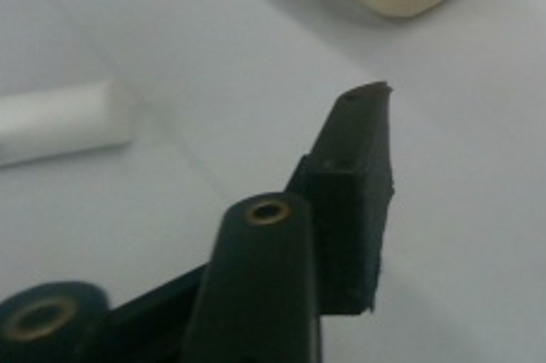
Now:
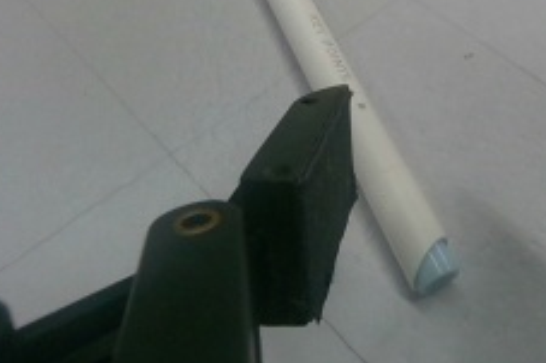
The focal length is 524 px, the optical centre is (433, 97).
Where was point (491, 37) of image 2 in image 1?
out of view
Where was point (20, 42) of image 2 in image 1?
out of view
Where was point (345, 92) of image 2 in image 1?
on the gripper
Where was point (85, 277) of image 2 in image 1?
out of view
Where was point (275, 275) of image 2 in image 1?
on the gripper
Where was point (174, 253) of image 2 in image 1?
on the gripper
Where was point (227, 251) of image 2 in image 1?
on the gripper
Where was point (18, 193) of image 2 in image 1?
out of view
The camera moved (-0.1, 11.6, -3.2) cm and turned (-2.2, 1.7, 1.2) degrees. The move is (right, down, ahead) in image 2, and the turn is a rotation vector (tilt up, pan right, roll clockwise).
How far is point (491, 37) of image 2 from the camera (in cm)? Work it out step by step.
Same point in image 1: out of view, so can't triangulate
Estimated depth ≈ 17.4 cm
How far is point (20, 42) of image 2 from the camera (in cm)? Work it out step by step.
Same point in image 1: out of view, so can't triangulate
Estimated depth ≈ 16.2 cm
